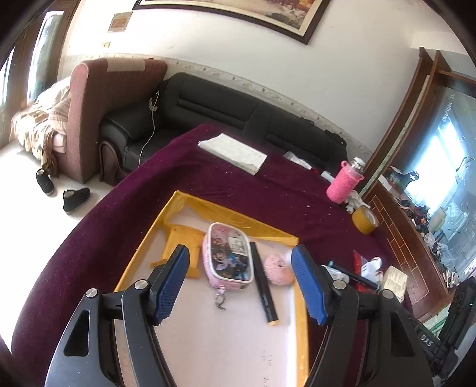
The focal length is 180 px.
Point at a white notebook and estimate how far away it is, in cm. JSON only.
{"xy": [233, 152], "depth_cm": 54.2}
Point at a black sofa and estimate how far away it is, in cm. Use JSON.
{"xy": [214, 104], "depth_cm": 129.5}
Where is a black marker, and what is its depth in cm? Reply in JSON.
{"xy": [263, 283], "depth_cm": 23.8}
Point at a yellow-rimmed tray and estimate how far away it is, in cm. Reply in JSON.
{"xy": [226, 212], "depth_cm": 28.5}
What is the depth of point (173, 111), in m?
1.25
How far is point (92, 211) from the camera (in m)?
0.21
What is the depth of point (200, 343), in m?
0.16
